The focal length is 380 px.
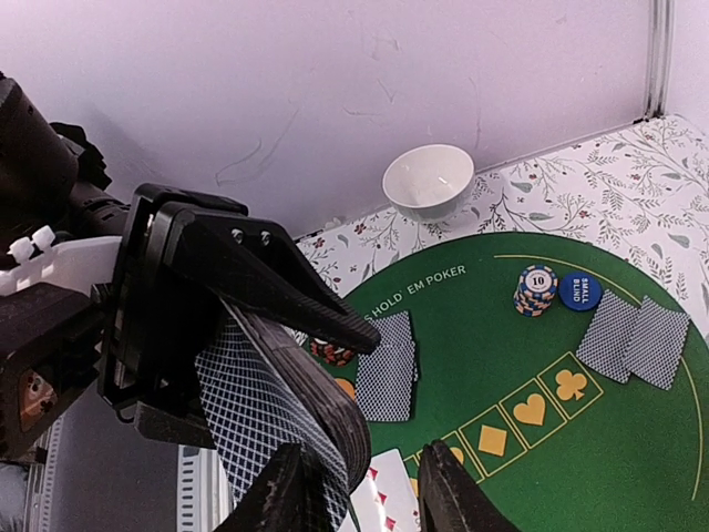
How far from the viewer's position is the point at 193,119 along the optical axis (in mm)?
458

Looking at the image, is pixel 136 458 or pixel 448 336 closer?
pixel 448 336

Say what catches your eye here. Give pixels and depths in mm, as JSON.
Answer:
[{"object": "deck", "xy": [250, 417], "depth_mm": 112}, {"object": "white bowl", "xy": [429, 177], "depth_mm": 493}, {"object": "blue disc", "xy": [578, 293], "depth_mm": 350}]

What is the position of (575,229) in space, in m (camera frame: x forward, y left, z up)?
(0.402, -0.264, 0.040)

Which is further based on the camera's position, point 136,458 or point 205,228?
point 136,458

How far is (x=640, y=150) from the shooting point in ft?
1.414

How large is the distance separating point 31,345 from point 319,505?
0.262ft

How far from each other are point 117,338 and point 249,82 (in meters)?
0.406

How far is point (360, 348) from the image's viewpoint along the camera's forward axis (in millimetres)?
129

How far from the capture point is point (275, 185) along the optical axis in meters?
0.562

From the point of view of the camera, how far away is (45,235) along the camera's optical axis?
90 millimetres

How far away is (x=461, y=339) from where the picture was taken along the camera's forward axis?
0.376 meters

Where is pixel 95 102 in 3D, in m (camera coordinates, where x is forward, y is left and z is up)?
(0.406, 0.363, 0.224)

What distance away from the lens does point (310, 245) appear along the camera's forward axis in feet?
1.793

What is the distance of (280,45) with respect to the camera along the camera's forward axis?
40.6 cm

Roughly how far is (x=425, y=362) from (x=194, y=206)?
30.6 centimetres

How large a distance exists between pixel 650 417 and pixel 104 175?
1.588 feet

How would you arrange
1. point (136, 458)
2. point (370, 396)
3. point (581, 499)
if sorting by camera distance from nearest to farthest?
point (581, 499)
point (370, 396)
point (136, 458)
